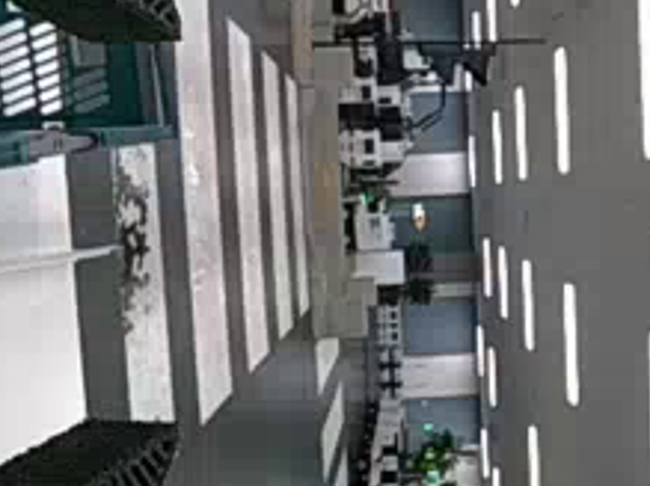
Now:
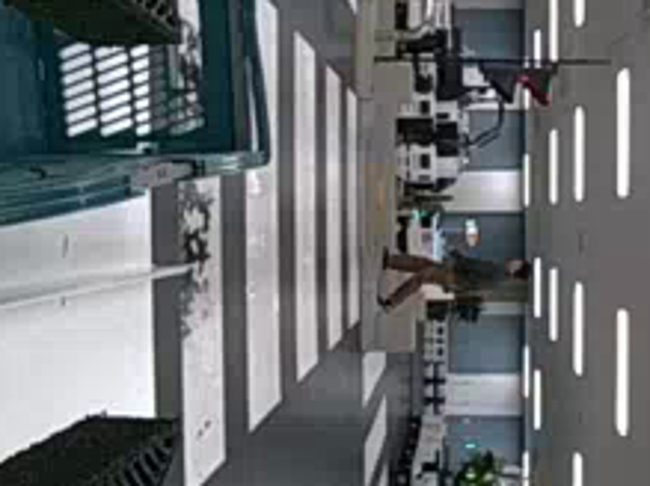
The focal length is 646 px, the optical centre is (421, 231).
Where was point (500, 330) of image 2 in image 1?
[452, 311]
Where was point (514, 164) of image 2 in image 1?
[459, 146]
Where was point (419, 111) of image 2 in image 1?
[361, 96]
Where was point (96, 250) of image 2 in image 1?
[11, 234]
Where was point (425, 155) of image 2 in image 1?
[369, 140]
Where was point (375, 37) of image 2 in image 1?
[312, 22]
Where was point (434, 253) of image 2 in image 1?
[383, 238]
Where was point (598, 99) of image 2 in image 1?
[537, 77]
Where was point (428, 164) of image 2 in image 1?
[373, 149]
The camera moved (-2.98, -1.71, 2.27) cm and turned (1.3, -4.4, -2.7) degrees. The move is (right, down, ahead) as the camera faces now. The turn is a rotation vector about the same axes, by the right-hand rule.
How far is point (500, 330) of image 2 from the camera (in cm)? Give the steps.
In image 1: (452, 311)
Lens distortion: small
With the camera's turn undone = (452, 311) rotated by (-1.3, 4.4, 2.7) degrees = (498, 329)
Parallax in x = 498 − 500 = -2 px, too small to triangulate
Estimated depth ≈ 1322.5 cm
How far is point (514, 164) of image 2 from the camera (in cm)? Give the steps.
In image 1: (459, 146)
Lens distortion: small
With the camera's turn undone = (459, 146) rotated by (-1.3, 4.4, 2.7) degrees = (513, 163)
Parallax in x = 513 − 514 = -1 px, too small to triangulate
Estimated depth ≈ 1271.0 cm
